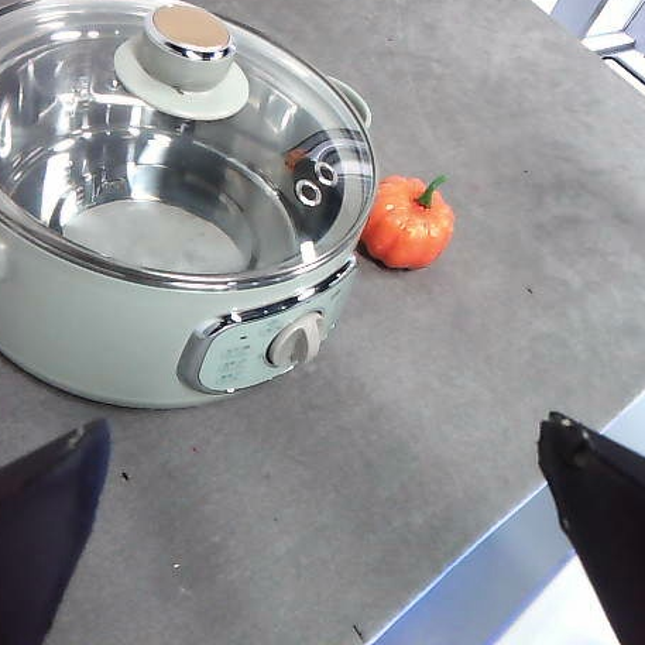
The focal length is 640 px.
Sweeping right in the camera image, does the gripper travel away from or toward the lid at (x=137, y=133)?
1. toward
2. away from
2
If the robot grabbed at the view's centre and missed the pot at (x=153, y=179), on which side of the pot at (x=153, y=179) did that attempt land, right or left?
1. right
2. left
1
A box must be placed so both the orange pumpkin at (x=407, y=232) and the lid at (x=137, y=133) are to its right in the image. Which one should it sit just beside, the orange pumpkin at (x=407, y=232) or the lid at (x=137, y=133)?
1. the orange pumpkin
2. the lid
2
